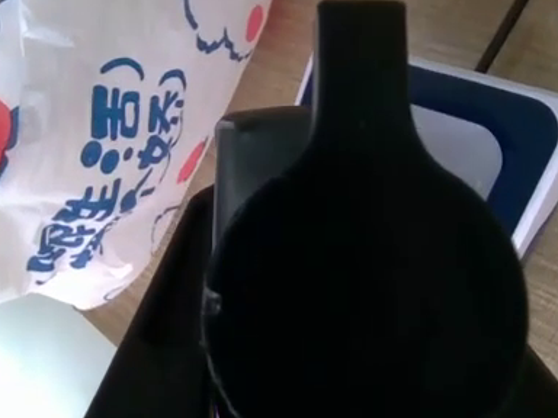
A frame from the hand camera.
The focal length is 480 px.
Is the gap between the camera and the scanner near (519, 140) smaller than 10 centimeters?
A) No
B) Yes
A)
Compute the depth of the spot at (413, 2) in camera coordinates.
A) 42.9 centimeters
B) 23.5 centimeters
B)
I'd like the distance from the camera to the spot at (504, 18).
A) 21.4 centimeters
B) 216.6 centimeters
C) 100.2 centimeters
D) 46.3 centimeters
A)
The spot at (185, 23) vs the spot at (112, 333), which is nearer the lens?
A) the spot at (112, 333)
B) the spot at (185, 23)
B)
